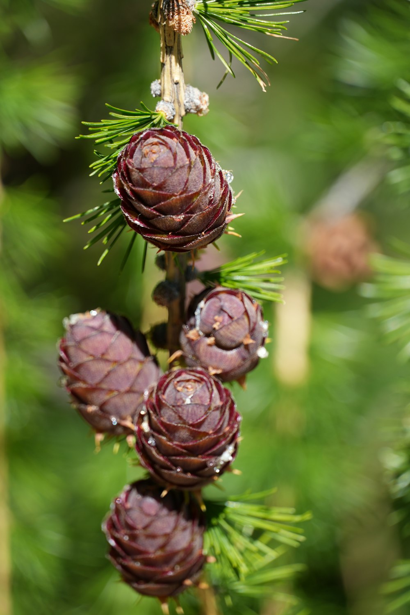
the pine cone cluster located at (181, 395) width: 41 mm
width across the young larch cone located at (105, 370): 20 mm
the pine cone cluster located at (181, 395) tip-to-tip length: 98 mm
